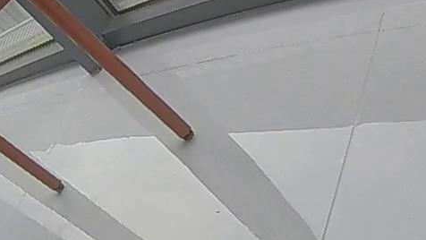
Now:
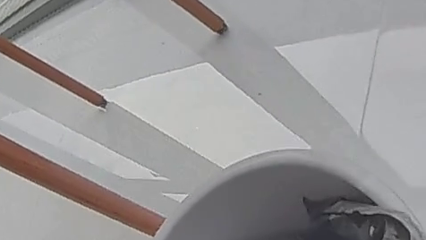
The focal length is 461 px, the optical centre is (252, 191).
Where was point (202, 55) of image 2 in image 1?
[170, 150]
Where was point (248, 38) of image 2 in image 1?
[215, 144]
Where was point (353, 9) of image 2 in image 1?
[322, 135]
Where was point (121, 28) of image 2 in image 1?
[90, 110]
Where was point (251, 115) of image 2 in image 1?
[209, 231]
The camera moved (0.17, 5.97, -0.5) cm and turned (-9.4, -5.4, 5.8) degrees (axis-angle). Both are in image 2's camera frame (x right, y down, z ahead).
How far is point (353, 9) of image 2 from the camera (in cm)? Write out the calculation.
Same point in image 1: (322, 135)
Lens distortion: too large to triangulate
Estimated depth ≈ 60.3 cm
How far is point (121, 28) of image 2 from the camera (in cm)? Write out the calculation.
Same point in image 1: (90, 110)
Lens distortion: too large to triangulate
Estimated depth ≈ 105.8 cm
